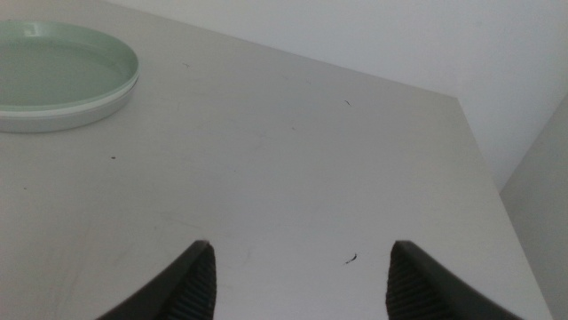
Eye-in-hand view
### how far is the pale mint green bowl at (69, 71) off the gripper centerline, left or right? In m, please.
left: 0.23 meters

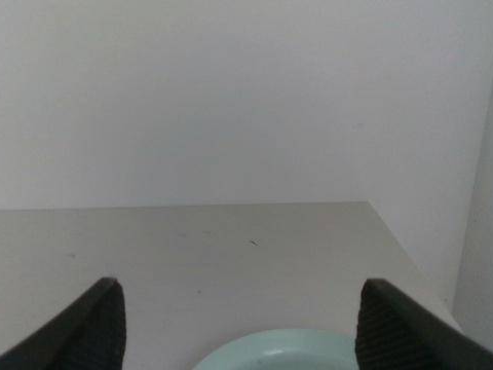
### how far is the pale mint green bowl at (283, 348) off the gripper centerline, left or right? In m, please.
right: 0.04 meters

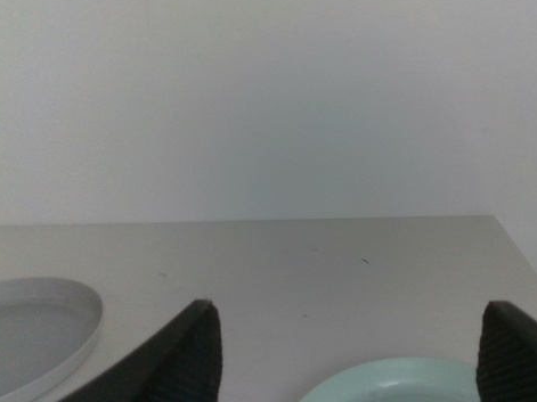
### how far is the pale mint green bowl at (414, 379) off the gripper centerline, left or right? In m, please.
right: 0.06 meters

